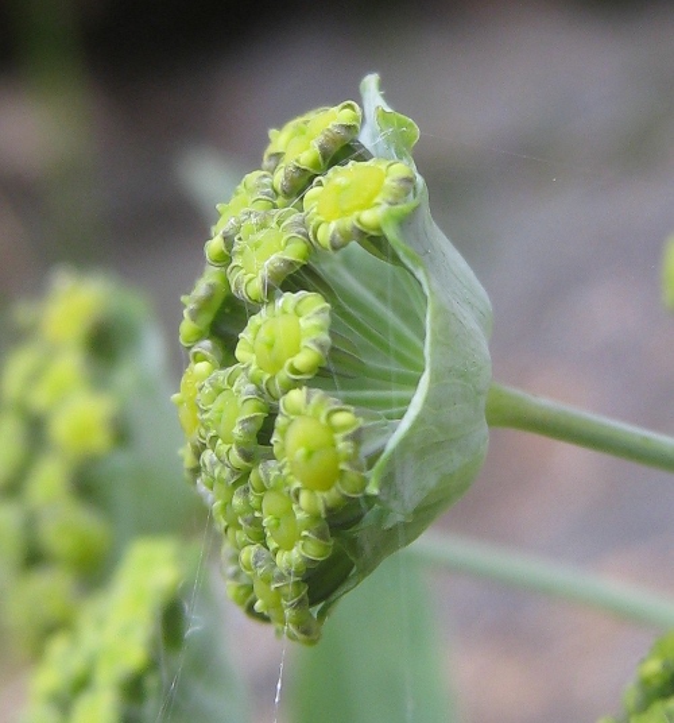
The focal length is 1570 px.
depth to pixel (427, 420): 3.9cm
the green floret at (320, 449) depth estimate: 3.8cm
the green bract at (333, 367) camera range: 4.0cm
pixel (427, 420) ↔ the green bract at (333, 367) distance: 0.3cm
